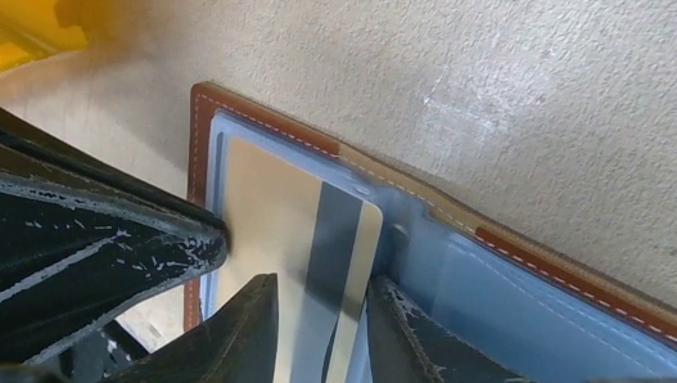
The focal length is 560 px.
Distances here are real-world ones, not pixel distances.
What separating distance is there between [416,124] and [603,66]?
0.042 meters

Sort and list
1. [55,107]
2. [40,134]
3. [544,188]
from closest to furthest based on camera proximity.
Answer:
[544,188]
[40,134]
[55,107]

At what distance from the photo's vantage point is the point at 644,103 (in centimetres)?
9.9

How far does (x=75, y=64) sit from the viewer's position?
0.715ft

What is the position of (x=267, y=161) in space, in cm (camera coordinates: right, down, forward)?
(-2.0, -0.8, 15.5)

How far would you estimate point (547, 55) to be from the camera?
106 mm

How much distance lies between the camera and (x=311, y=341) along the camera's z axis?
6.43 inches

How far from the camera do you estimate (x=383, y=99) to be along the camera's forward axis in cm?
13.3

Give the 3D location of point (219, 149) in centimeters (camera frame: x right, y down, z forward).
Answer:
(-3.6, -1.3, 16.7)

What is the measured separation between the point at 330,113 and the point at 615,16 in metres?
0.070

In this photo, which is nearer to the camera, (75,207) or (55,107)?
(75,207)

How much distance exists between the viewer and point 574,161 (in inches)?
4.32

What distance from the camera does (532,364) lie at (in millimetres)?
121

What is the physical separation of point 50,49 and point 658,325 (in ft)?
0.558

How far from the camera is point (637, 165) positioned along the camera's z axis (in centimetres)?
10.3

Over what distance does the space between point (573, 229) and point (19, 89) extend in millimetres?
251

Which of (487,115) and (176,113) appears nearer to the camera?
(487,115)

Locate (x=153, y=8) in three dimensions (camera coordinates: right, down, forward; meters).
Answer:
(-0.059, -0.058, 0.176)

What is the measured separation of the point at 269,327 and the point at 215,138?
2.92 inches

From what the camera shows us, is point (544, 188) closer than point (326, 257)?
Yes

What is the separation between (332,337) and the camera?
0.518 ft

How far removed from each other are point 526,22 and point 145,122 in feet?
0.462

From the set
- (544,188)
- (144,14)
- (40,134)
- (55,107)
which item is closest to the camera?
(544,188)
